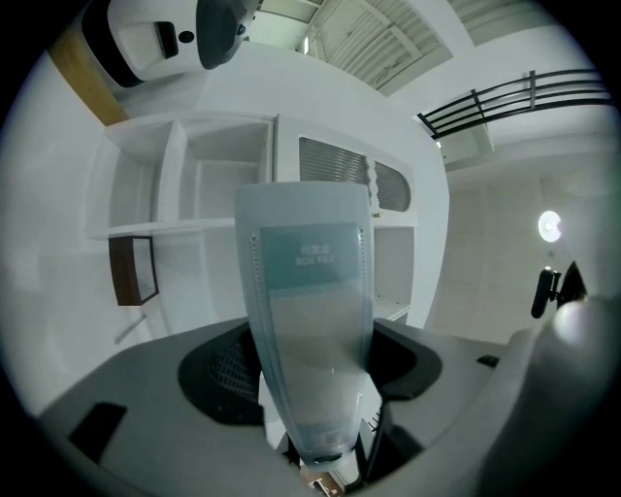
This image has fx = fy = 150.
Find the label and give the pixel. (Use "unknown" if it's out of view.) column 312, row 255
